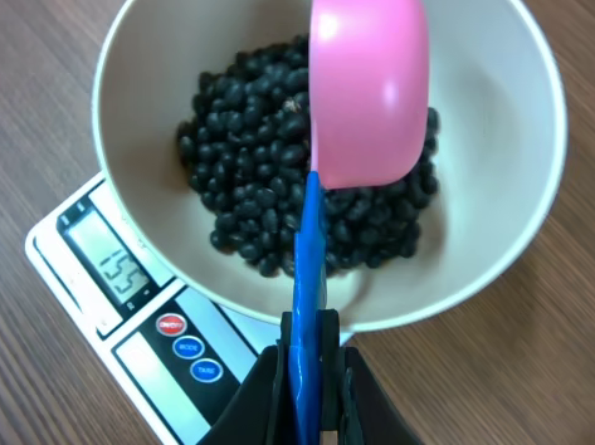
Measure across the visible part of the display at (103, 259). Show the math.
Actual size ≈ 1.9 cm
Endpoints: (92, 267), (123, 245)
Size in pixels = √((123 − 92)² + (267 − 245)²) = 38 px
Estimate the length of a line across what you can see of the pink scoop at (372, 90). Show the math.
Actual size ≈ 3.6 cm
Endpoints: (310, 90), (428, 90)
Size in pixels = 428 − 310 = 118 px
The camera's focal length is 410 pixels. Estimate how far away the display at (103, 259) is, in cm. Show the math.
Distance from the camera = focal length × actual size / size in pixels = 410 × 1.9 / 38 = 20.5 cm
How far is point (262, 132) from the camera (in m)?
0.18
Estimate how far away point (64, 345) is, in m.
0.22
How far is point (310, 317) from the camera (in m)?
0.09
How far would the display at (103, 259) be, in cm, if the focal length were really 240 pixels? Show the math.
Distance from the camera = focal length × actual size / size in pixels = 240 × 1.9 / 38 = 12.0 cm
